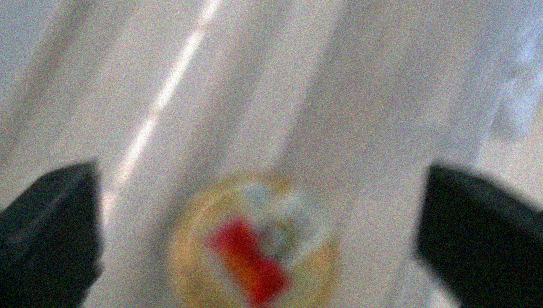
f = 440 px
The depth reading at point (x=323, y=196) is 23 cm.
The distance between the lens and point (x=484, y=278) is 8 cm.
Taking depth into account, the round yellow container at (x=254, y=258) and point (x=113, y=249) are 7 cm apart.
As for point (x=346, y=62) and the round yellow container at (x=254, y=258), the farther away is point (x=346, y=62).
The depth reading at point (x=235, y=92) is 23 cm.
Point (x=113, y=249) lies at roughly 21 cm from the camera.
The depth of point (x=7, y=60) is 23 cm.
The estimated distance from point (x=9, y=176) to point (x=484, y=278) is 22 cm.
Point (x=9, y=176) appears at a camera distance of 22 cm.
